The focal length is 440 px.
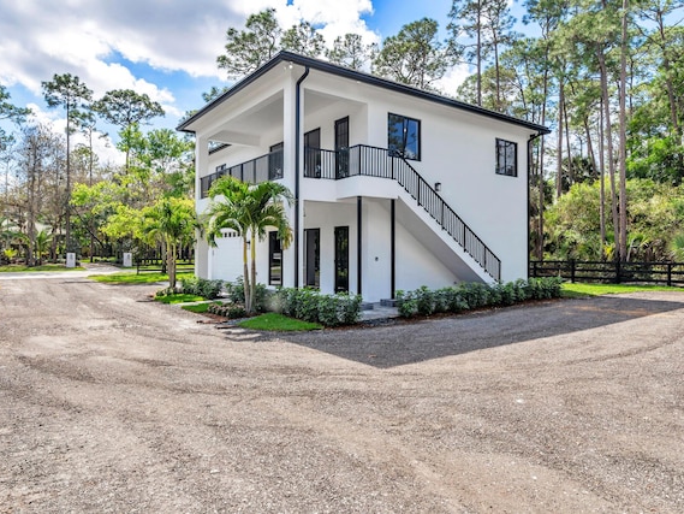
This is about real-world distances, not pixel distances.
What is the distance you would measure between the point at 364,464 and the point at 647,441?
2.65 metres

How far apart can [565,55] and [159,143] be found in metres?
25.0

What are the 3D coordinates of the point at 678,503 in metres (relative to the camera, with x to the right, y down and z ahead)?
(2.30, 1.68, 2.93)

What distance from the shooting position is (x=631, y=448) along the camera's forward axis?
3827 millimetres

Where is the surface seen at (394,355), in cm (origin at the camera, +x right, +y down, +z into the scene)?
(89, 166, 740)

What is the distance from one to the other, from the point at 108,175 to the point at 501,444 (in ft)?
166

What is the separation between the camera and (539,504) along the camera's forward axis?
117 inches

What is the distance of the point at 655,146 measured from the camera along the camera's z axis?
26654mm

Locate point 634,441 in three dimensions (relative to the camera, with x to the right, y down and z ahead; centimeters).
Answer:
(269, 170, 398)

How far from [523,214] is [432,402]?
1375 centimetres

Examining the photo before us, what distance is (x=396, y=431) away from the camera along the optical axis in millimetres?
4281

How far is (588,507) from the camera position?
2.93m

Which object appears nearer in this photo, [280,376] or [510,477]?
[510,477]

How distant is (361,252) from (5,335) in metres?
8.35

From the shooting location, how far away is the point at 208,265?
59.5 ft

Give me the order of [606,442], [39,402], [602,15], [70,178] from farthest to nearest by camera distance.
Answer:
1. [70,178]
2. [602,15]
3. [39,402]
4. [606,442]

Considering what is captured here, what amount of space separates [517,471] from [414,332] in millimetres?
5845

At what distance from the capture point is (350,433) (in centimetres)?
425

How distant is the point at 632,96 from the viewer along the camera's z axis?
1279 inches

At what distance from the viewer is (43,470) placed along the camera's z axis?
358 cm

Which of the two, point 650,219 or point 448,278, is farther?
point 650,219

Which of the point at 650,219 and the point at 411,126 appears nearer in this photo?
the point at 411,126

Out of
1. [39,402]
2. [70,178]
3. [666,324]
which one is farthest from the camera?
[70,178]
